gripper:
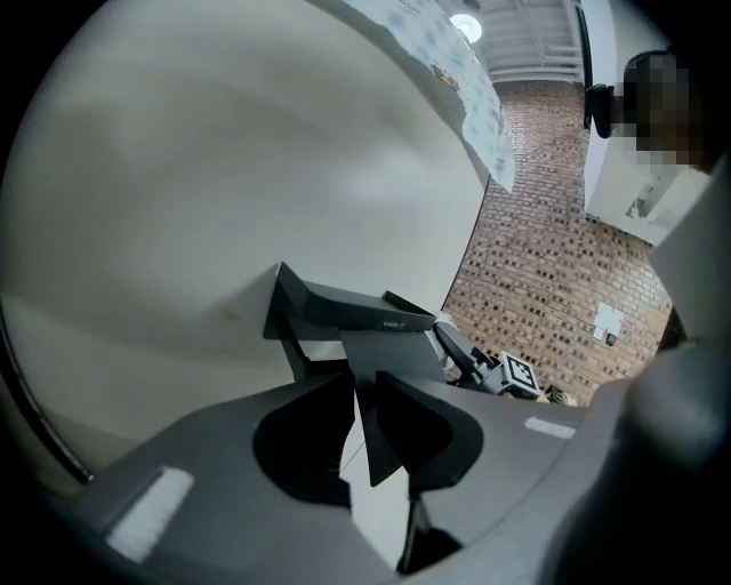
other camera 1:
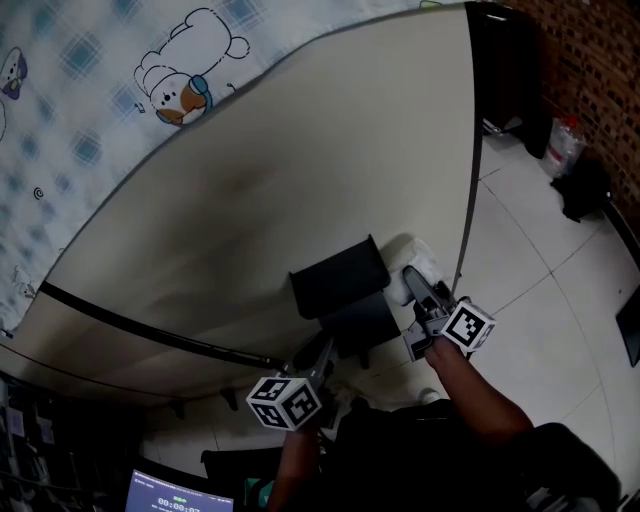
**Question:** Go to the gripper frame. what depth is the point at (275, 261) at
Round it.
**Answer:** 0.18 m.

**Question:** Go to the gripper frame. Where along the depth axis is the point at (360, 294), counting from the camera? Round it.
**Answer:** 0.27 m.

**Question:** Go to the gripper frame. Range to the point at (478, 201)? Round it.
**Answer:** 0.38 m.

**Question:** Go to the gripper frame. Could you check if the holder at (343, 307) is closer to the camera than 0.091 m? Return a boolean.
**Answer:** False

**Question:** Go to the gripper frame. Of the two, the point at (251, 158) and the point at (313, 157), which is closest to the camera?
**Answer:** The point at (251, 158).

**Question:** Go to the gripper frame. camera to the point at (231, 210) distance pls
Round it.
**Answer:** 0.14 m.

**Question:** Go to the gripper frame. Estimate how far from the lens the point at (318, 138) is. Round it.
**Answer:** 0.15 m.

